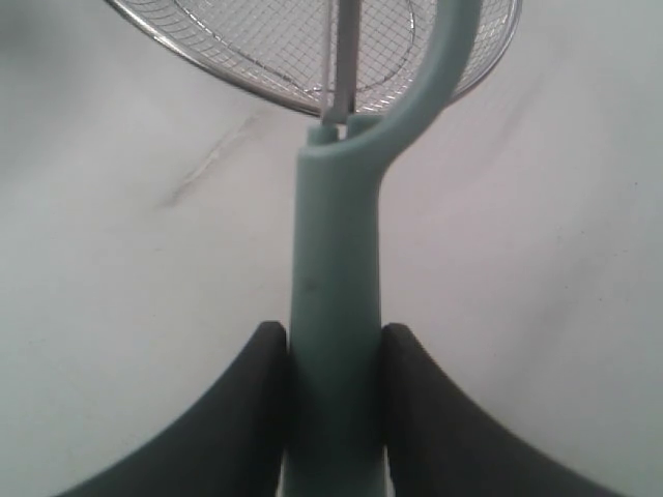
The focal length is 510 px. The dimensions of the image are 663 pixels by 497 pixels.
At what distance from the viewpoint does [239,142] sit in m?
0.320

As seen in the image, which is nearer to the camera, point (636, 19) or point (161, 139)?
point (161, 139)

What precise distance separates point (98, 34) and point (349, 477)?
318 millimetres

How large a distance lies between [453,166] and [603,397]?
0.550 ft

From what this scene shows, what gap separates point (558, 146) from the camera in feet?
1.138

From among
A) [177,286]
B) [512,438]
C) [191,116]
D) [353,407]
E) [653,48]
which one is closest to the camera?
[512,438]

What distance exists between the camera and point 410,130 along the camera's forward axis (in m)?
0.115

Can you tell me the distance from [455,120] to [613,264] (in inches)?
5.43

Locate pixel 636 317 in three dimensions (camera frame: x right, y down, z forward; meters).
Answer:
(0.194, 0.057, 0.326)

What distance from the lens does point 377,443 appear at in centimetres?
10.5

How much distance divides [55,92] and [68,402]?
18.1cm

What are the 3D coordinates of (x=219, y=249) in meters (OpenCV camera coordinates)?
(-0.066, 0.013, 0.304)

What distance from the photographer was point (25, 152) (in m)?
0.302

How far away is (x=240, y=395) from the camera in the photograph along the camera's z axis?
8.5cm

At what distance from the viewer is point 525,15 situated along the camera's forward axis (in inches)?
14.43

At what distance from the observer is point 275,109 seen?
0.328 metres

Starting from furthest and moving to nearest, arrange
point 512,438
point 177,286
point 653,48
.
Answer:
1. point 653,48
2. point 177,286
3. point 512,438

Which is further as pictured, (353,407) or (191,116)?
(191,116)

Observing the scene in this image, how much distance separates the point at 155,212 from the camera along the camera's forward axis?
0.996 feet

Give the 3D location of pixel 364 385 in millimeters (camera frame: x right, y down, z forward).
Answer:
(7, 32, 103)

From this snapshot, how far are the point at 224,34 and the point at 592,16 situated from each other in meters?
0.263

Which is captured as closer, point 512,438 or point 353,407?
point 512,438

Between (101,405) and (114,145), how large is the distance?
0.149 m
